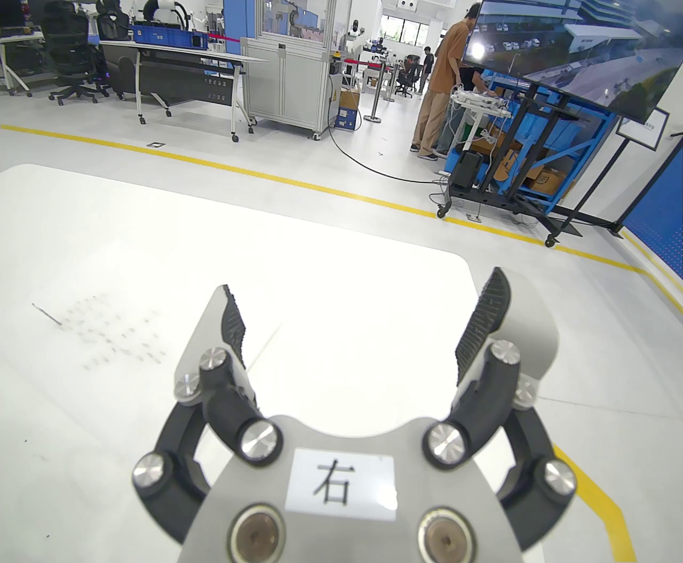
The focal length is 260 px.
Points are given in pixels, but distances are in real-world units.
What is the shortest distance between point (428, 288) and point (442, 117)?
3.621 meters

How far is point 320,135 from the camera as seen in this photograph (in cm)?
332.7

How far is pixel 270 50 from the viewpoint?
2.663m

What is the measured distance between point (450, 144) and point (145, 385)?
4.329 m

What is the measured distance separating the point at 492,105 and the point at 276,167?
2.266 metres

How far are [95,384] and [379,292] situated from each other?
14.42 inches

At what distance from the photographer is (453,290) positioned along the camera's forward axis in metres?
0.442

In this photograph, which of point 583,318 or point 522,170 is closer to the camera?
point 583,318

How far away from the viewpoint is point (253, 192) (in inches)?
77.61

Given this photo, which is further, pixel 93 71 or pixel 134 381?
pixel 93 71

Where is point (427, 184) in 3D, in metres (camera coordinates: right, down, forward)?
(0.869, -0.866, 2.698)

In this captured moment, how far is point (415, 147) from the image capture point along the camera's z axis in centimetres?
369.9

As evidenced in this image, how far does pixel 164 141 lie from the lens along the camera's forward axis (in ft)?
7.769

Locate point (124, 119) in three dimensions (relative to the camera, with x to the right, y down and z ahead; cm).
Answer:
(-248.5, -162.9, 262.4)

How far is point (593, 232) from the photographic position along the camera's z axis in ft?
8.280

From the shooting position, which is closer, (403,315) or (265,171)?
(403,315)

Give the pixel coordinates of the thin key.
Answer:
[46, 313]

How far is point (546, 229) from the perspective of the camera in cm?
236.6
